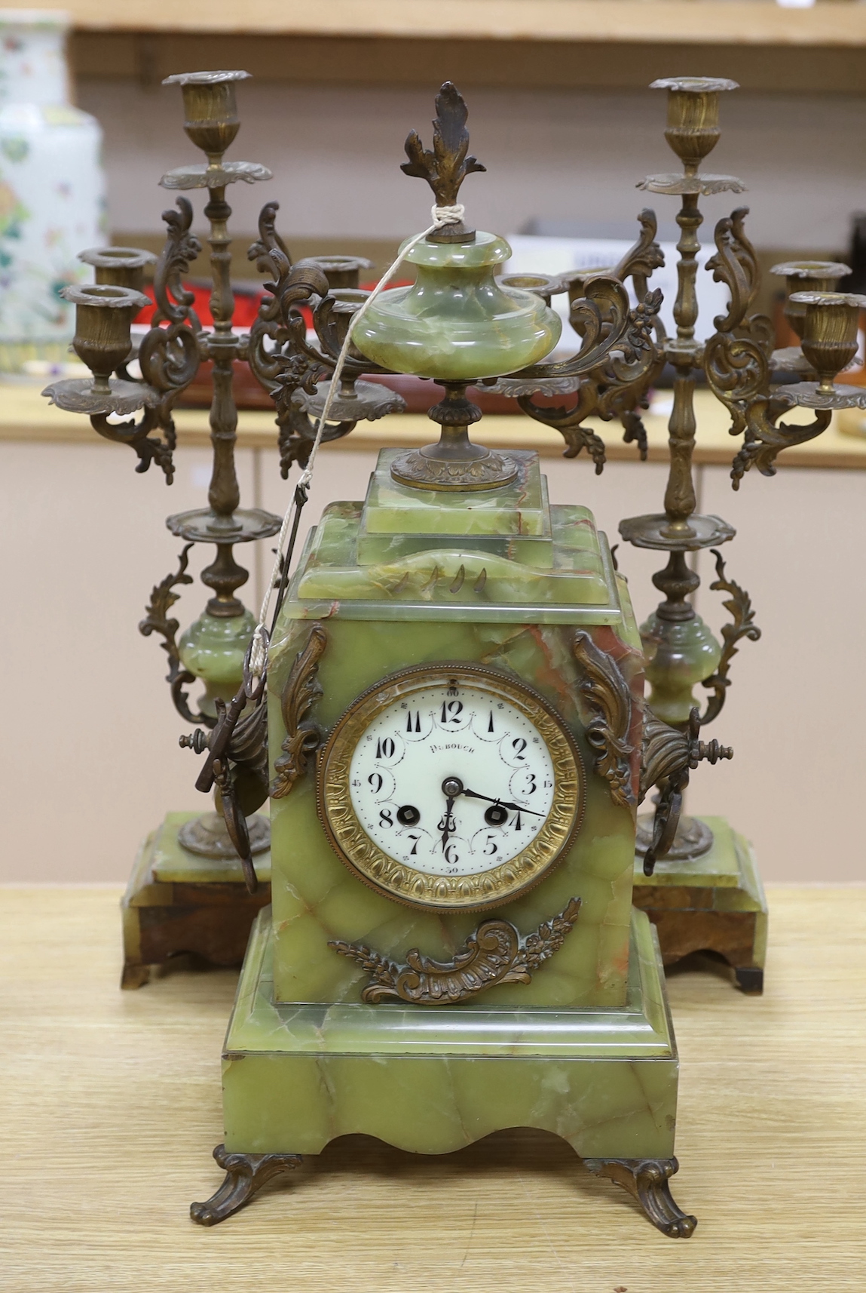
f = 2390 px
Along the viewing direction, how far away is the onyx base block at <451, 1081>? Approx. 1009mm.
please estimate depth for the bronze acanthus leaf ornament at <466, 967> Approx. 1013mm.
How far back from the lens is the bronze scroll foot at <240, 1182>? Approx. 1012mm.
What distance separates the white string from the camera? Approx. 1004mm.
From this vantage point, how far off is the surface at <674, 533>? Approx. 1130mm.
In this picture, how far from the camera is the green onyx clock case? Approx. 1000mm.
